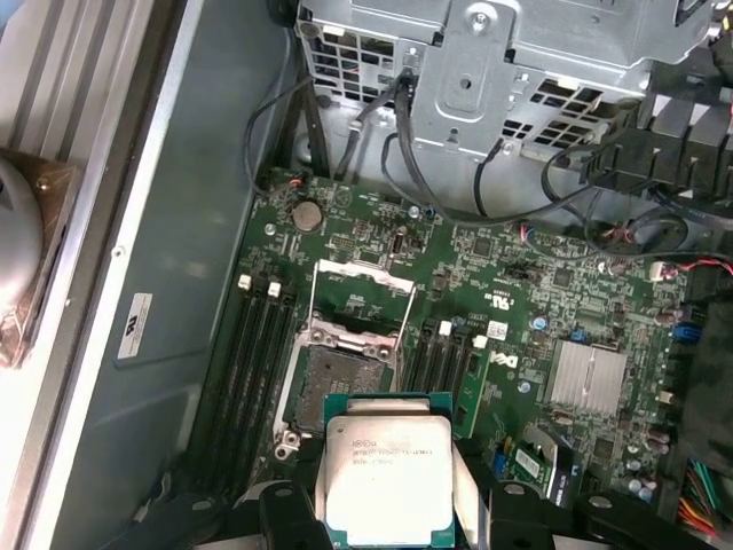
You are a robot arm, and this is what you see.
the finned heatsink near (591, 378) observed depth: 0.298 m
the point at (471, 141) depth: 0.237 m
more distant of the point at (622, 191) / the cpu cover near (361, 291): the cpu cover near (361, 291)
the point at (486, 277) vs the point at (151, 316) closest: the point at (151, 316)
